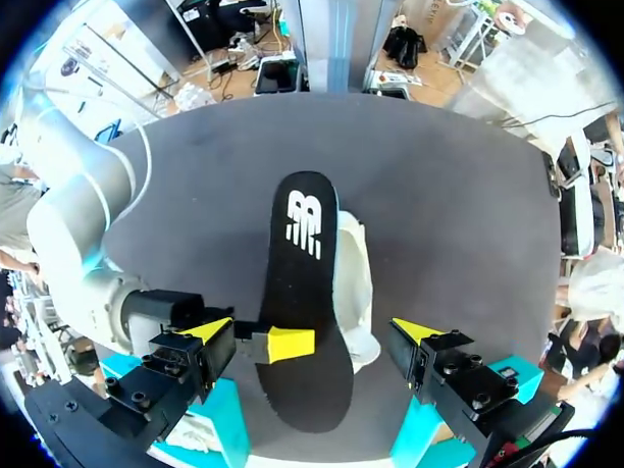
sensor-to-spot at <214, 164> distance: 40.7 centimetres
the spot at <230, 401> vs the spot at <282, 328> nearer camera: the spot at <282, 328>
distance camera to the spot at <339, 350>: 16.3 centimetres
